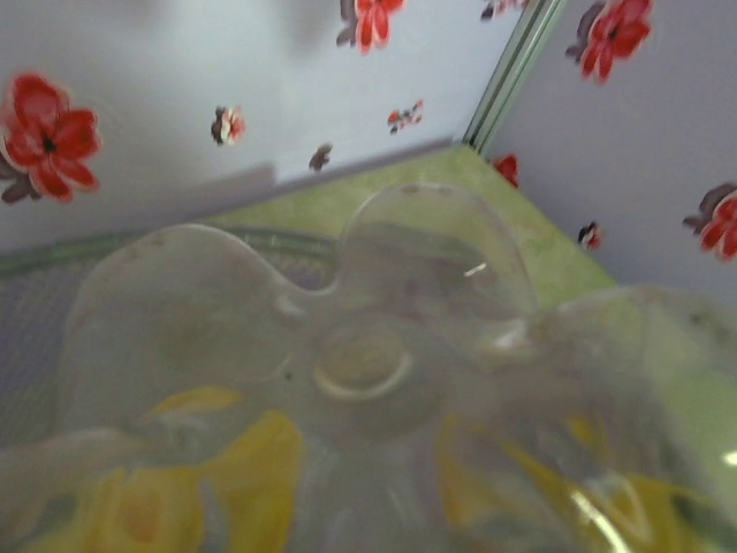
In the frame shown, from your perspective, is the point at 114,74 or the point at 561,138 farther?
the point at 561,138

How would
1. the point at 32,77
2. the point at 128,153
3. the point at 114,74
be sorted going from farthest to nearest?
the point at 128,153
the point at 114,74
the point at 32,77

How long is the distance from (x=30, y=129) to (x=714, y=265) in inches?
29.40

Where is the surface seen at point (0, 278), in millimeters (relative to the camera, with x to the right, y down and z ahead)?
(-329, 2, 401)

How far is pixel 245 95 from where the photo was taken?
44.4 cm

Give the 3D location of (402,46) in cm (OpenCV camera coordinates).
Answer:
(4.0, -26.7, 52.4)

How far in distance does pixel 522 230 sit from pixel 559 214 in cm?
13.3

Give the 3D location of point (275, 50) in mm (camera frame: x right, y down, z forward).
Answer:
(-88, -214, 427)

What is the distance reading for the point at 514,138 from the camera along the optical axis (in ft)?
2.40

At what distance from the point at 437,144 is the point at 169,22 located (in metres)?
0.46

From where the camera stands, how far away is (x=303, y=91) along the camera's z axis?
484 millimetres

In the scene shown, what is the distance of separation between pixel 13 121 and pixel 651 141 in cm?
68.1

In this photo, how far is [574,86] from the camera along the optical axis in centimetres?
62.9

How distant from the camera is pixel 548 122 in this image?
2.220 ft

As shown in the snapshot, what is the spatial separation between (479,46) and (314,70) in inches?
10.56

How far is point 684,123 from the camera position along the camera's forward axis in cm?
54.6

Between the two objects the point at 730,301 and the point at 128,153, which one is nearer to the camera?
the point at 128,153

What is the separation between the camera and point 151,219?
1.574 ft

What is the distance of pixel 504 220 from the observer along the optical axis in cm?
62.9

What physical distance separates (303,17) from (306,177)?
203mm

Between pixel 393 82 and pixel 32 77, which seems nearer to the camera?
pixel 32 77

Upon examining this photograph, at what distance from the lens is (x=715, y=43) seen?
1.636 feet

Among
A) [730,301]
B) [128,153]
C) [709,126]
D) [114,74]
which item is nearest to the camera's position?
[114,74]
